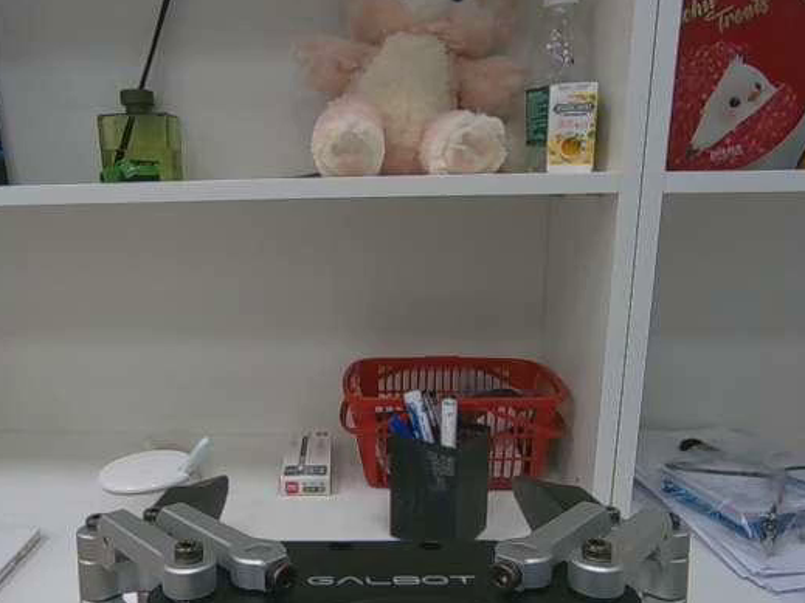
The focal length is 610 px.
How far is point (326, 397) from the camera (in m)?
0.856
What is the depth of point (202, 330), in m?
0.847
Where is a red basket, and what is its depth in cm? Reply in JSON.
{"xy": [521, 420], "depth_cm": 65.5}
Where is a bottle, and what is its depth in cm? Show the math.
Position in the image: (140, 138)
Endpoints: (100, 138), (181, 133)
Span in the image = sqrt((181 - 100)^2 + (138 - 133)^2) = 81 px
Physical span: about 10.0 cm
Distance from the camera = focal length * physical span / span in the image = 610 * 10.0 / 81 = 75.3 cm
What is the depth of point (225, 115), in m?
0.777
